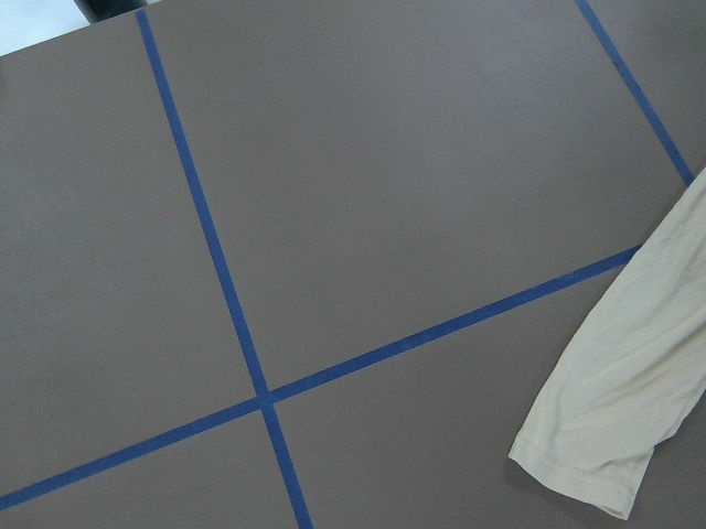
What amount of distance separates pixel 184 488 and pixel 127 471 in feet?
0.15

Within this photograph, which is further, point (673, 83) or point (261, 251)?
point (673, 83)

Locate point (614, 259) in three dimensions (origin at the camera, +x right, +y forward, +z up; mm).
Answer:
(218, 427, 7)

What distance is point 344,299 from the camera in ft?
1.39

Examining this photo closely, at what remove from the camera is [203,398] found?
40.6 cm

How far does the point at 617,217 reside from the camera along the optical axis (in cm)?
43.5

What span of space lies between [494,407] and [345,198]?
0.689ft

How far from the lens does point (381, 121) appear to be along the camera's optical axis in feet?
1.52

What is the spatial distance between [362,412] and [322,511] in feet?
0.25

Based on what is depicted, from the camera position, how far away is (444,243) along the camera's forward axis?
43.3cm

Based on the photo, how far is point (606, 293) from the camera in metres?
0.42

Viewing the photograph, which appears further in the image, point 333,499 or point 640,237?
point 640,237

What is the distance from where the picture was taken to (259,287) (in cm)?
42.8

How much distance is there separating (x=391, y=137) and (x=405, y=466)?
0.28m

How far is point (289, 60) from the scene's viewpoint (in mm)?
482

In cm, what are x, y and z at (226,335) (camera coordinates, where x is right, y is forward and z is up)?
(-10.3, 41.8, -5.6)

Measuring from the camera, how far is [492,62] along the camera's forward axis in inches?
18.72

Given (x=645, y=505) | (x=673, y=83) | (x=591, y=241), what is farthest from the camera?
(x=673, y=83)

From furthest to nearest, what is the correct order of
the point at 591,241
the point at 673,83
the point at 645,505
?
the point at 673,83 > the point at 591,241 > the point at 645,505

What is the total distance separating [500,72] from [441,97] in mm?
60

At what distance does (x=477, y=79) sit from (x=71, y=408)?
44.6 cm

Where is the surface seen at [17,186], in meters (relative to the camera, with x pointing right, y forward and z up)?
(-0.301, 0.457, 0.072)

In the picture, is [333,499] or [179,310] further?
[179,310]
